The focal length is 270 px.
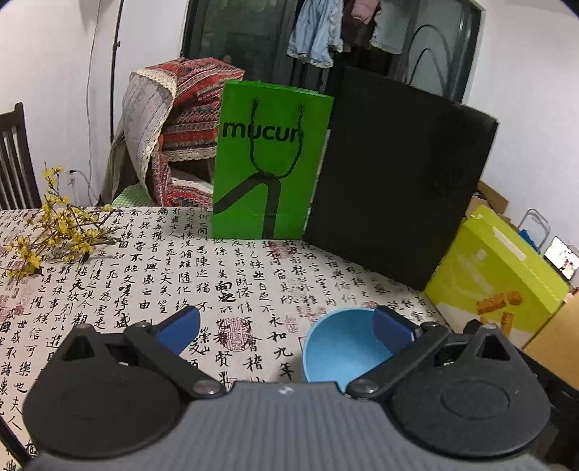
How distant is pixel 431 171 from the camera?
1.201ft

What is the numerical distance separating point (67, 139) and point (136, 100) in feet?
2.724

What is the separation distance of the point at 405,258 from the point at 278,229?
9.51 inches

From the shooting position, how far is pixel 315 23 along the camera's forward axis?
1833mm

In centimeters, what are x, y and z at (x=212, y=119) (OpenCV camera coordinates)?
(-26.1, -42.7, 86.0)

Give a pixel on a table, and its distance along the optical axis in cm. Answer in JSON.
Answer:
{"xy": [152, 275], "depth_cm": 38.1}

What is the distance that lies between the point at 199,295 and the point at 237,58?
5.720 feet

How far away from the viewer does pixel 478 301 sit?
0.344 metres

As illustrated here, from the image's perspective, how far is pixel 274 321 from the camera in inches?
14.18

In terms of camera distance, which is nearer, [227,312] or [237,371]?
[237,371]

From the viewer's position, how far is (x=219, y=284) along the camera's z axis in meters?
0.397

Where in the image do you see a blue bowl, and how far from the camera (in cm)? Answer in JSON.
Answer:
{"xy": [344, 348], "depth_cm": 31.6}

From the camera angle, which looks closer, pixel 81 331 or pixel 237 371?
pixel 81 331

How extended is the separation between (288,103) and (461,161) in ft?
0.913

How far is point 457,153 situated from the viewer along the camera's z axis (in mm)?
332

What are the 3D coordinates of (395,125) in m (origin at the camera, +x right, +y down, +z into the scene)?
(0.164, -0.176, 0.361)

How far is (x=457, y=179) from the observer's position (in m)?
0.350

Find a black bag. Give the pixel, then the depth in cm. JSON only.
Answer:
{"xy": [398, 188], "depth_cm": 40.4}

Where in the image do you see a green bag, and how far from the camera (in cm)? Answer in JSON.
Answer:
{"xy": [268, 163], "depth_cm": 42.4}

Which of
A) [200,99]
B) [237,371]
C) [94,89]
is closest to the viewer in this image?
[237,371]

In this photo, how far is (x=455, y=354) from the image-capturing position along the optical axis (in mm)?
81
